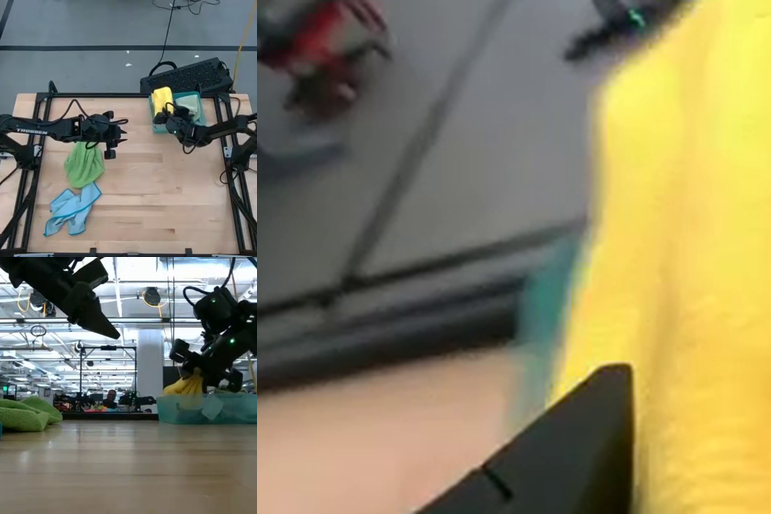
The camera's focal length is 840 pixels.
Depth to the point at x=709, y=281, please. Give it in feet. 0.3
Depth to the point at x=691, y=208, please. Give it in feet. 0.3
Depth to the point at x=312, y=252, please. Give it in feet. 8.1
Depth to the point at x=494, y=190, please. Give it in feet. 7.2
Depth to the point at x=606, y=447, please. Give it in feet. 0.3
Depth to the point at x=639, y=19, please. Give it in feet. 8.1
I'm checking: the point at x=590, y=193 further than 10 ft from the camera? Nope
